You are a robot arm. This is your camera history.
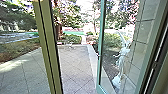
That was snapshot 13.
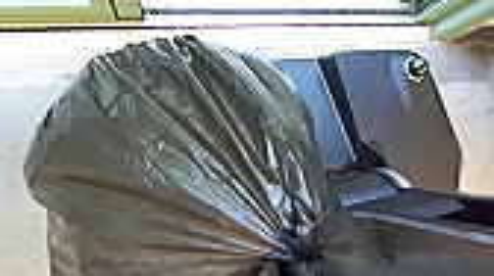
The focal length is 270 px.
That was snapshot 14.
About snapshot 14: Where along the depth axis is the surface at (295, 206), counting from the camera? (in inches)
~5.2 in.
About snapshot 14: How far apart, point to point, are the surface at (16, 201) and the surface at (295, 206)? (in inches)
~30.5 in.
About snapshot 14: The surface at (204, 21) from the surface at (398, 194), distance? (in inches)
~27.8 in.
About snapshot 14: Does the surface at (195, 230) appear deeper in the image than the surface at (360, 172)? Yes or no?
No.
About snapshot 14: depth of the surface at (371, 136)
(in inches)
~20.8 in.
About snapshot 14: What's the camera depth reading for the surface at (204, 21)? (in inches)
~31.9 in.
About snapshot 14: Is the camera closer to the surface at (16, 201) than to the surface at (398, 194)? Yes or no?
No.
